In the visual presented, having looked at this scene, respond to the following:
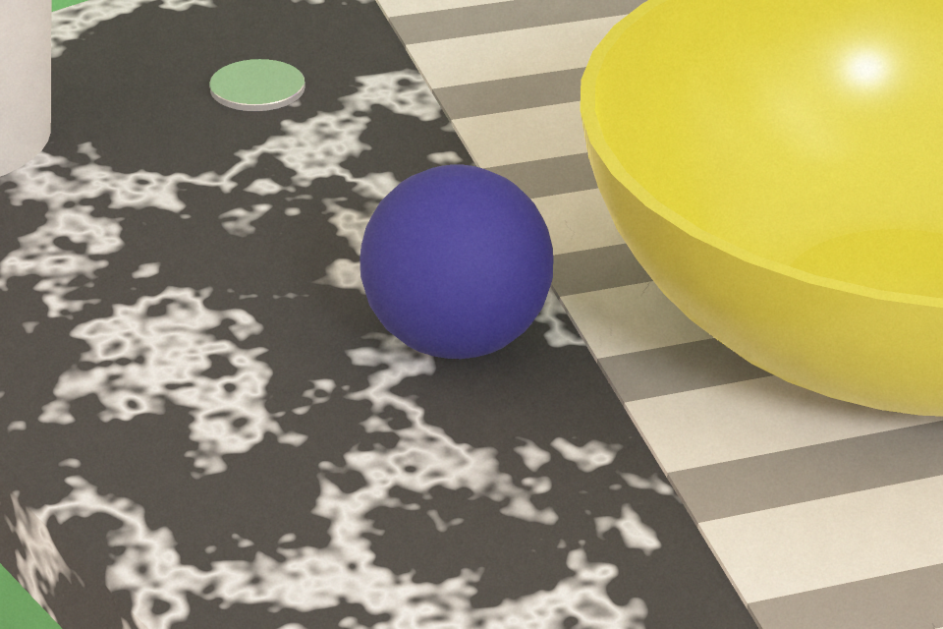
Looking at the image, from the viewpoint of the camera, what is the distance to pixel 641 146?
513mm

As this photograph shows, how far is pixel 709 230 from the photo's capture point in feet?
1.704

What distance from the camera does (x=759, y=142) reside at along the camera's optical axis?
1.765 ft

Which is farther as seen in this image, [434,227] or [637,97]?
[637,97]

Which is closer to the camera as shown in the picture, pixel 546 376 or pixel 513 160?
pixel 546 376

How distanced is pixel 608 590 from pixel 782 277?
0.065 metres

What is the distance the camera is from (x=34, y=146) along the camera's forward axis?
0.564 metres

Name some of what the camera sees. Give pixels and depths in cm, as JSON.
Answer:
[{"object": "coin", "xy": [256, 85], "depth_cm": 59.1}]

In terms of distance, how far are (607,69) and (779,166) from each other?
59 millimetres

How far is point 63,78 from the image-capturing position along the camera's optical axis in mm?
598

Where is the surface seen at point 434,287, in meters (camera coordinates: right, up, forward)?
(-0.007, 0.005, 0.474)

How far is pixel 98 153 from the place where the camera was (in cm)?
56.7

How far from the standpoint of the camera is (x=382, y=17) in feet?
2.054

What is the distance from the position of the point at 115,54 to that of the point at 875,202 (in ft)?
0.649

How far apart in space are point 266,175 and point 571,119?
7.6cm

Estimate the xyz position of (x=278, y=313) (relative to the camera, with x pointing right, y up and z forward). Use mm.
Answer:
(-41, 0, 513)

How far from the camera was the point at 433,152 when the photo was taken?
569mm
